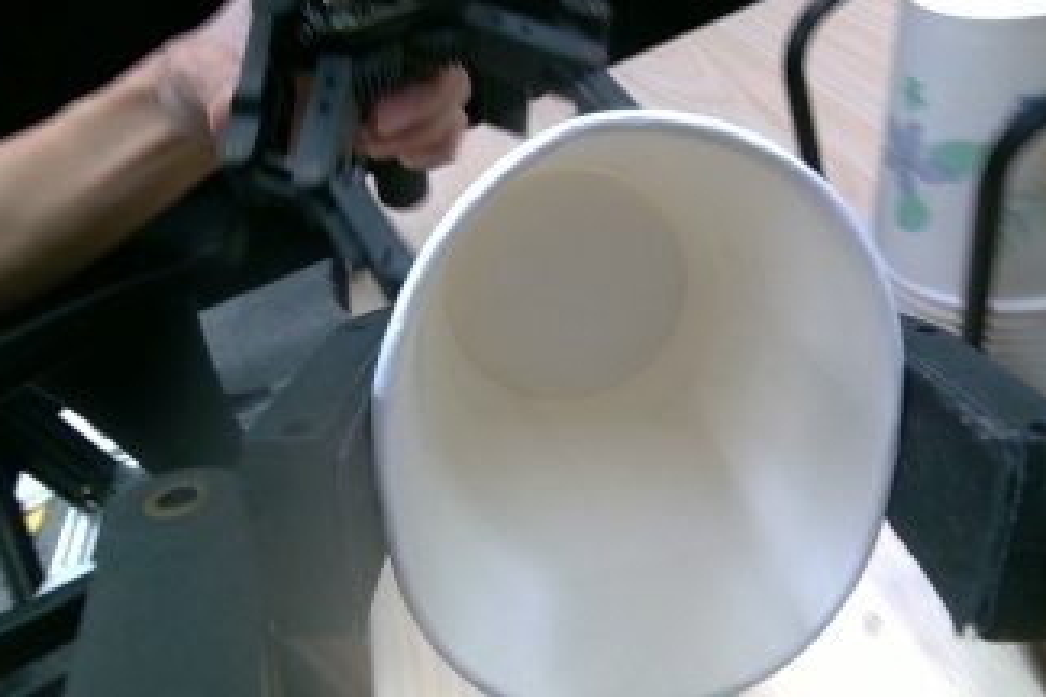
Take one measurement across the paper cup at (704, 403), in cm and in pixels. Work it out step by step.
Real span ≈ 6.0 cm
Edges: (376, 403), (899, 403)
Span in pixels = 899 - 376 = 523 px
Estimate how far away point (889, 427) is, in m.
0.084
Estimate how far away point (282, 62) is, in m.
0.216
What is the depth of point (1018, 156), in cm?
14.2
